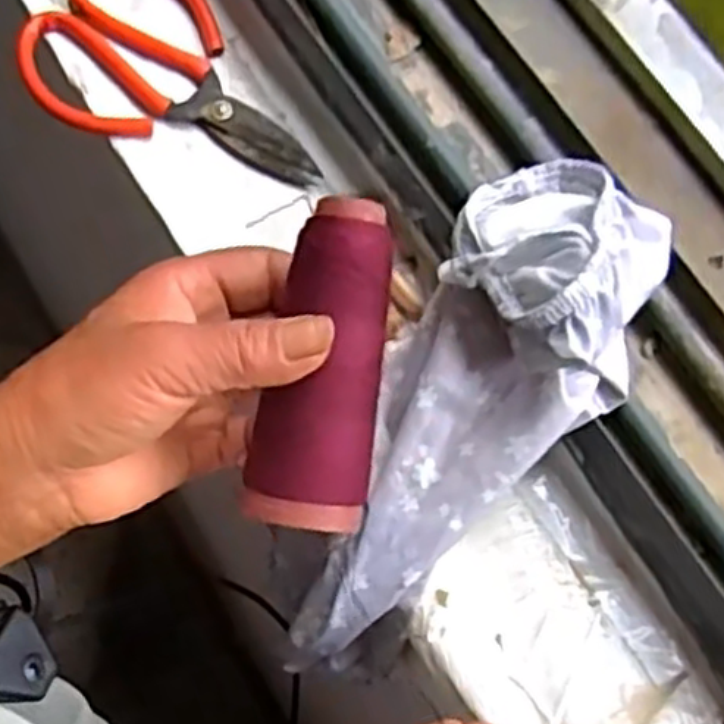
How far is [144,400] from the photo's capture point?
294mm

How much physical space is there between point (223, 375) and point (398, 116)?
18.0 cm

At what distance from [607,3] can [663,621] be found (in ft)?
0.95

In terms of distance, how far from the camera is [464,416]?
382 millimetres

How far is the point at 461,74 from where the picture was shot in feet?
1.47

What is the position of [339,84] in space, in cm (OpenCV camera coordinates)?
(-1.1, -11.7, 44.2)

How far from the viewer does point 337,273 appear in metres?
0.31

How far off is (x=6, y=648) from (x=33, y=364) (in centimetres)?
10.4

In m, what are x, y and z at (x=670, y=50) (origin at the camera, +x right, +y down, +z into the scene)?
(0.137, -0.136, 0.484)

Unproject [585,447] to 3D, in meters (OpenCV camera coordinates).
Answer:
(0.088, 0.036, 0.395)

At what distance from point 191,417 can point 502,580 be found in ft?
0.46

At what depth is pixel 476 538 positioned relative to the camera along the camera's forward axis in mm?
387

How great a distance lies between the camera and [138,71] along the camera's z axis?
1.520 feet

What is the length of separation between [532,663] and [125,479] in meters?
0.17

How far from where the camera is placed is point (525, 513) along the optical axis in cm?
39.4

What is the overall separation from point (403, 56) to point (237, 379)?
212mm

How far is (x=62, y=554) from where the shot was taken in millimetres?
953

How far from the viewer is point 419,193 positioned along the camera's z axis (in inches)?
16.31
